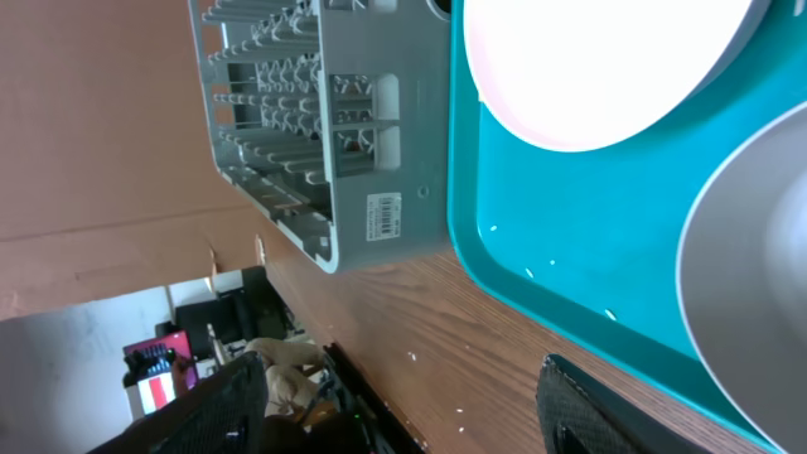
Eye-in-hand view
How far should the fingers shift up or down, in the wrist frame, to be in line with the white plate at [586, 64]?
up by 2.4in

Tell me the along-axis distance from the gripper's tips to the white plate at [586, 64].
approx. 5.6in

How far to the left or right of where the gripper is pointing is the teal tray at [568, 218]?
right by 3.7in

what's the side-to-side gap from the fingers to the white plate at [586, 64]
right by 3.6in

